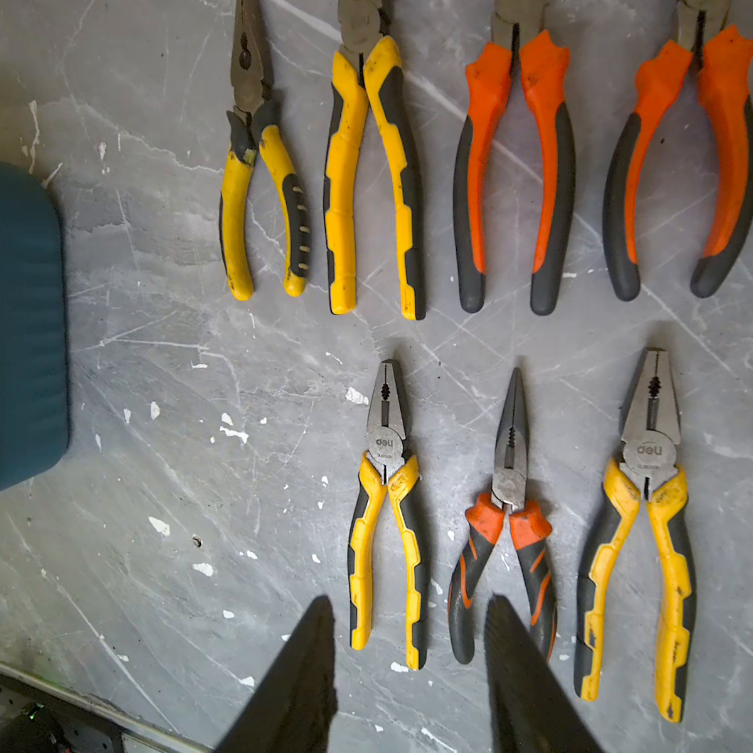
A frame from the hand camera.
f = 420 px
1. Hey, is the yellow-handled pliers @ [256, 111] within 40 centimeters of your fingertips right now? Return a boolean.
True
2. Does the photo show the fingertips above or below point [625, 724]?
Above
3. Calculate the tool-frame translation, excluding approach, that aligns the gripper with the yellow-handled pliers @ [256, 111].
Left 8.1 centimeters / up 10.6 centimeters
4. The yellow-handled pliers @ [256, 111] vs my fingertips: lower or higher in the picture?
Higher
